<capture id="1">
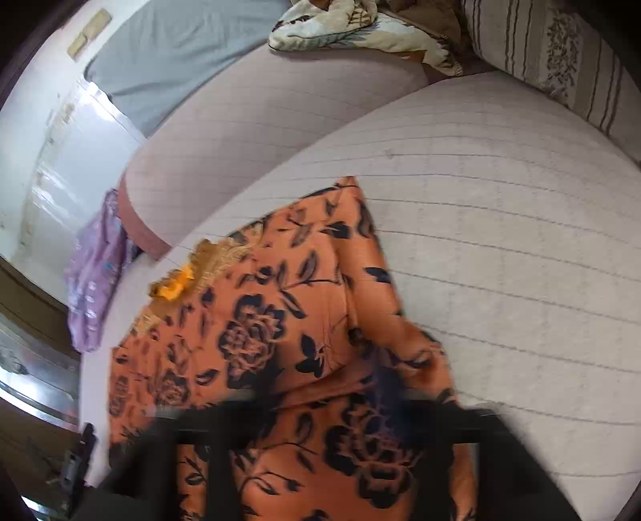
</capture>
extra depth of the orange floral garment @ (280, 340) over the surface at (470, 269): 2.3 centimeters
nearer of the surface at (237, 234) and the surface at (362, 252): the surface at (362, 252)
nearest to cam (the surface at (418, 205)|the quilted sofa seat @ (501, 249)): the quilted sofa seat @ (501, 249)
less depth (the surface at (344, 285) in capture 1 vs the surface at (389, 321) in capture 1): the surface at (389, 321) in capture 1
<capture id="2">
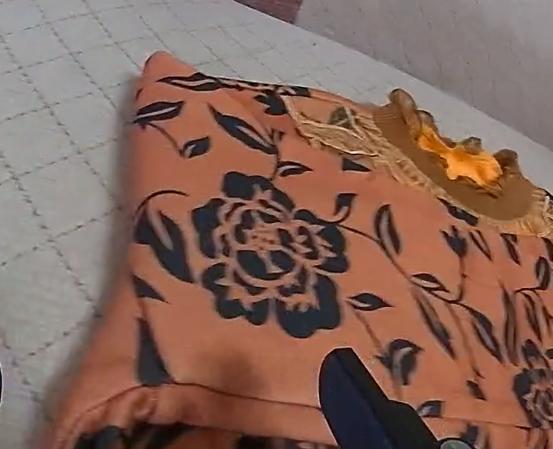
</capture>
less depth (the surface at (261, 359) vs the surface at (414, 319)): the surface at (261, 359)
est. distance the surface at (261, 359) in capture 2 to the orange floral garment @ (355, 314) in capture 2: 5.0 centimeters
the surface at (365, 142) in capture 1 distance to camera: 28.6 centimeters
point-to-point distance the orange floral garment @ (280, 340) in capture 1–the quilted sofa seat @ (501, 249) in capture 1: 17.2 centimeters
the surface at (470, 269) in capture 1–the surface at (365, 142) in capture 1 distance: 22.5 centimeters
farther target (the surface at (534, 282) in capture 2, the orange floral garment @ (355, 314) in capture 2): the surface at (534, 282) in capture 2
